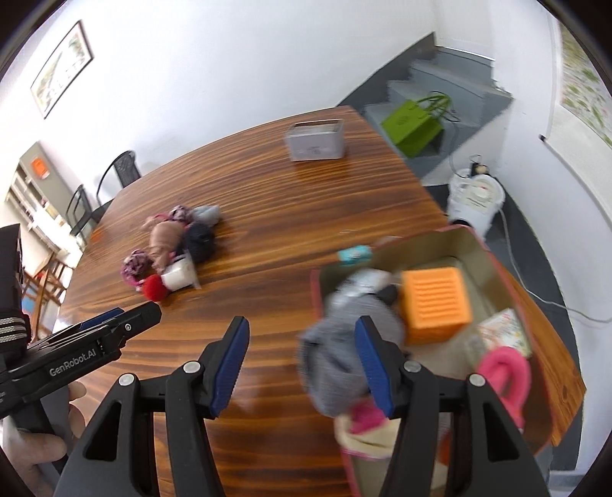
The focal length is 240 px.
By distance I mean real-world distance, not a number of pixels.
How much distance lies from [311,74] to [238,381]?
74.94 inches

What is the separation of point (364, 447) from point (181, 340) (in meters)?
0.257

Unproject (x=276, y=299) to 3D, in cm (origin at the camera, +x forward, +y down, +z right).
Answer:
(27.4, 4.5, -2.9)

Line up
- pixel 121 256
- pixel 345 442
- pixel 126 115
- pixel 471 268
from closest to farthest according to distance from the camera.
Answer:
pixel 345 442, pixel 471 268, pixel 121 256, pixel 126 115

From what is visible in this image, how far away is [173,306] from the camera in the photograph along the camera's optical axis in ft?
1.006

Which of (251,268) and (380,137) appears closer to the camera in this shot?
(251,268)

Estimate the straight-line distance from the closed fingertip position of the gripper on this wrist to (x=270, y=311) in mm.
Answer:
143

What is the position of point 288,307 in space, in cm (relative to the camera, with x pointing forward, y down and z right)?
(26.4, 5.3, -1.4)

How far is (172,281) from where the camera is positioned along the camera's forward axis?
0.984 ft

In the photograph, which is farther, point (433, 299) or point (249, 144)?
point (249, 144)

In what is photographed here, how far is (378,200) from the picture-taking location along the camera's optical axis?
0.333m

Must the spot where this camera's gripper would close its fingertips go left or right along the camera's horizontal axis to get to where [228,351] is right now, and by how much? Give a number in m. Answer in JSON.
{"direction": "left", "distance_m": 0.031}

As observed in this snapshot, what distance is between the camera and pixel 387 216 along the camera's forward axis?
309 mm

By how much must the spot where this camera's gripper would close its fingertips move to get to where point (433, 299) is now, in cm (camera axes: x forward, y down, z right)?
(4.2, -0.5, 10.8)

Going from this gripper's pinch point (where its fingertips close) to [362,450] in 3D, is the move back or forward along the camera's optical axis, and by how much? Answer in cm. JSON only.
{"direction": "back", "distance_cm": 3.2}

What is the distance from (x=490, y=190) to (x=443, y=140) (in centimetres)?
66.4

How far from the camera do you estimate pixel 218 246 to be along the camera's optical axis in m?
0.355

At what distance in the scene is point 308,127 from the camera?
0.423m

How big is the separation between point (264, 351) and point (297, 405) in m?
0.070

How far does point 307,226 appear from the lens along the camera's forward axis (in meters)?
0.333

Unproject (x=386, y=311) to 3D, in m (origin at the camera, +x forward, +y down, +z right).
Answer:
(0.162, 0.037, 0.063)

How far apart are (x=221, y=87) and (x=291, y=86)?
0.557 metres

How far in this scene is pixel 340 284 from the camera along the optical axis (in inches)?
9.05

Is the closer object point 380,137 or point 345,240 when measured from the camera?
point 345,240

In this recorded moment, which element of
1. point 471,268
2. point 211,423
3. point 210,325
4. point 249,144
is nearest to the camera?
point 211,423

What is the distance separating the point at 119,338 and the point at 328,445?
19.2 centimetres

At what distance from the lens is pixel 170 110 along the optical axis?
4.881ft
